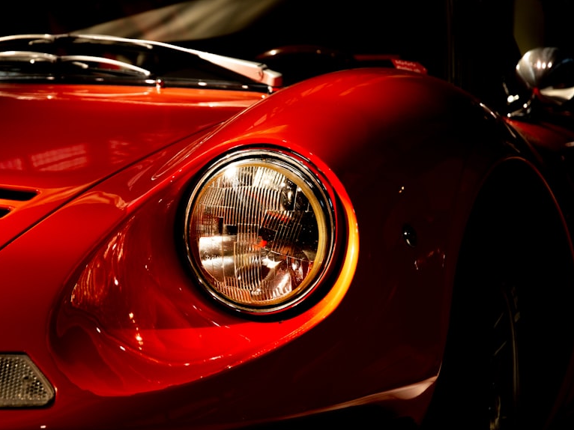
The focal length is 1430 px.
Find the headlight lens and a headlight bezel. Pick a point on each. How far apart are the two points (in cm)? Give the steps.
Headlight lens: at (260, 231), depth: about 160.0 cm
Headlight bezel: at (320, 218), depth: about 159.1 cm
Gap across the image: about 6.8 cm
Depth gap = 160.0 - 159.1 = 0.9 cm
Straight-line distance = sqrt(gap across the image^2 + depth gap^2) = sqrt(6.8^2 + 0.9^2) = 6.9 cm
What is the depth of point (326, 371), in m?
1.551
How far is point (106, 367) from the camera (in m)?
1.532
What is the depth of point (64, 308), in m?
1.557
